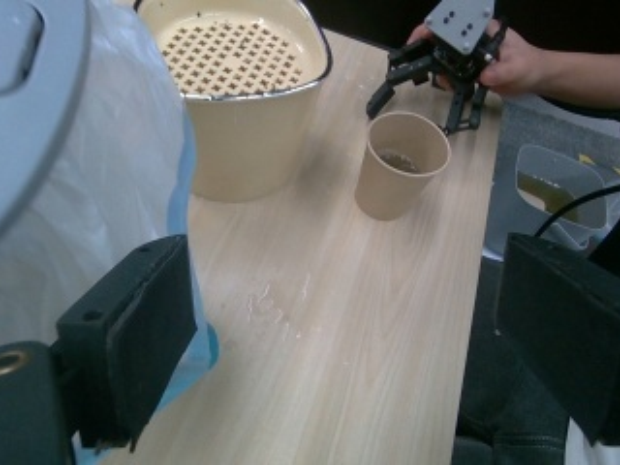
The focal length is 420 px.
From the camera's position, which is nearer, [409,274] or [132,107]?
[132,107]

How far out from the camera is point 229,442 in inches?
11.36

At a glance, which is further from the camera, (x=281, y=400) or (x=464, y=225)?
(x=464, y=225)

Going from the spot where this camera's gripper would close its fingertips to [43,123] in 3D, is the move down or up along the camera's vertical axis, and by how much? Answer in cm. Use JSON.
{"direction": "up", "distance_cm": 3.5}

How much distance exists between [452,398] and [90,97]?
1.048 ft

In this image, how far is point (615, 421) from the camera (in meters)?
0.067

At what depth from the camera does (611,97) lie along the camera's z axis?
18.27 inches

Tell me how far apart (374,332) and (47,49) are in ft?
0.975

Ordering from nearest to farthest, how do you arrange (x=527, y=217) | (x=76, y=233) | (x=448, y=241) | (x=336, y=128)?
(x=76, y=233), (x=448, y=241), (x=336, y=128), (x=527, y=217)

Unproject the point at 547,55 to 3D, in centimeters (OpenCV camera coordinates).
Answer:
(24.7, -18.4, 43.8)

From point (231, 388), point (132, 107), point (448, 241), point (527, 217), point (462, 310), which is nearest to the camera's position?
point (132, 107)

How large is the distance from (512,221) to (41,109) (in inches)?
37.21

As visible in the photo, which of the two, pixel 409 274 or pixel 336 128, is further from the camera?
pixel 336 128

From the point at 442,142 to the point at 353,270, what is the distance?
137 millimetres

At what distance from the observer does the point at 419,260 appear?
392mm

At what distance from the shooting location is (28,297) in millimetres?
102

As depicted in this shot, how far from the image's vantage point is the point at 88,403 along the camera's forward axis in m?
0.064

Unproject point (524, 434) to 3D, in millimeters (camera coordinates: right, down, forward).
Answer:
(197, 187, 387)

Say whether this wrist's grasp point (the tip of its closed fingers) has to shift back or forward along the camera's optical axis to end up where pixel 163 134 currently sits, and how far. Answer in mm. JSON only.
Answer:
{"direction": "forward", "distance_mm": 63}

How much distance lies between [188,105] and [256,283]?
151mm

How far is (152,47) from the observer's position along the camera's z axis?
7.08 inches

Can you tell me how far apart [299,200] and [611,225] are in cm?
84.8

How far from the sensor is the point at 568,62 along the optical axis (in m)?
0.440

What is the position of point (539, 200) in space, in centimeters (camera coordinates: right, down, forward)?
(56.7, -7.9, 104.1)

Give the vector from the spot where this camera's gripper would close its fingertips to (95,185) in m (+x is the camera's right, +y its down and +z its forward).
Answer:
(-0.073, -0.022, 0.012)

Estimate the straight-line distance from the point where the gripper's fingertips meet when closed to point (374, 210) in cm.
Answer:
28.9

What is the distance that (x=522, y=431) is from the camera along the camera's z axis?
0.390m
